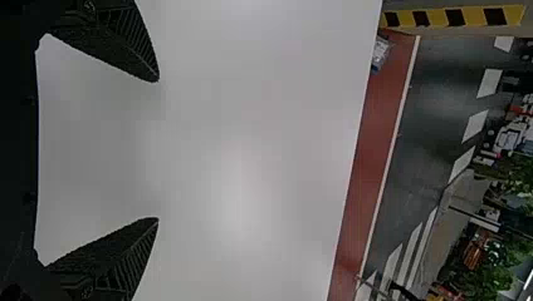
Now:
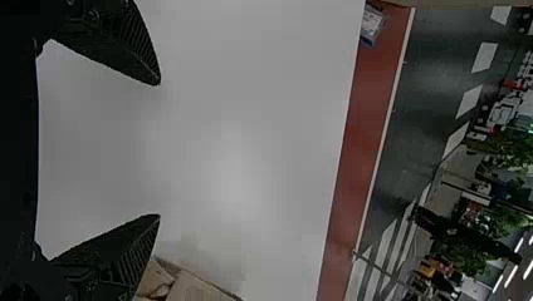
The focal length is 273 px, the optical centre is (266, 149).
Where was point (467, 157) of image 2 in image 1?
[474, 182]
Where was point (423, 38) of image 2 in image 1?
[428, 64]
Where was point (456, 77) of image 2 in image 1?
[462, 101]
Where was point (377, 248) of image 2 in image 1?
[382, 274]
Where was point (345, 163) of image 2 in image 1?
[350, 185]
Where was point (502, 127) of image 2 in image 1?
[509, 152]
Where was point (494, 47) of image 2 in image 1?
[499, 73]
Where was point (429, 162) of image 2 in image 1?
[435, 186]
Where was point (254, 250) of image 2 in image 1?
[264, 276]
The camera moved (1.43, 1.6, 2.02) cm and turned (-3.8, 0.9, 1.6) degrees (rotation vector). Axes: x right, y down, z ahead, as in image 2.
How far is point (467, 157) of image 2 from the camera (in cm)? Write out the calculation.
Same point in image 1: (474, 182)
Lens distortion: small
Without the rotation = (474, 182) rotated by (3.8, -0.9, -1.6) degrees = (467, 158)
Disparity in y = 158 - 157 = 1 px, too small to triangulate
Depth ~ 781.7 cm
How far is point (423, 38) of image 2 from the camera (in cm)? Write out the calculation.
Same point in image 1: (428, 64)
Lens distortion: small
Without the rotation = (428, 64) rotated by (3.8, -0.9, -1.6) degrees = (423, 40)
Disparity in y = 40 - 38 = 2 px, too small to triangulate
Depth ~ 289.7 cm
